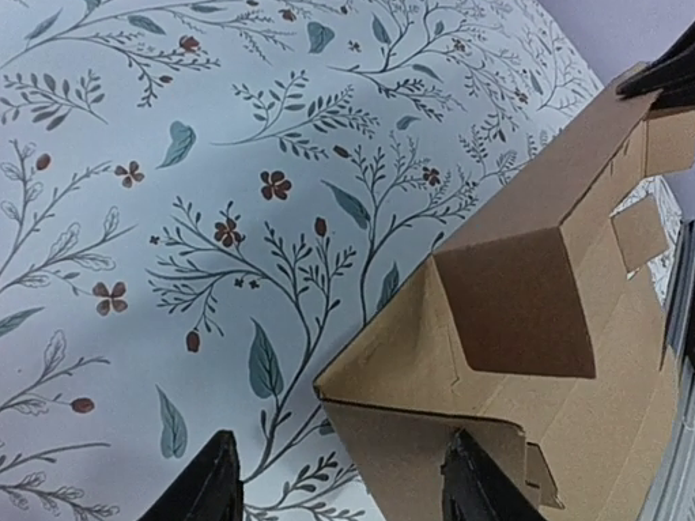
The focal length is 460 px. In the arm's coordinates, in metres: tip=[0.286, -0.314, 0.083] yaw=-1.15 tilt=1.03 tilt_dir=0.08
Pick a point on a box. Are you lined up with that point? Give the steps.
Box: pixel (577, 425)
Spot straight below the gripper: (233, 451)
Gap right in the picture ≈ 0.171 m
Gap up in the picture ≈ 0.006 m
Picture right, in the arm's axes = (cos(yaw), sin(yaw)) = (cos(-1.15), sin(-1.15)) = (0.408, -0.913)
Picture up, in the arm's axes = (-sin(yaw), cos(yaw)) = (0.913, 0.408)
Move = gap right × picture right + gap up × picture up = 0.171 × (0.408, -0.913) + 0.006 × (0.913, 0.408) = (0.075, -0.154) m
Goal = tip + move = (0.286, -0.314) + (0.075, -0.154) = (0.361, -0.468) m
Length of the move = √(0.075² + (-0.154)²) = 0.171 m
Lined up (within 0.02 m)? 0.171 ≥ 0.02, so no
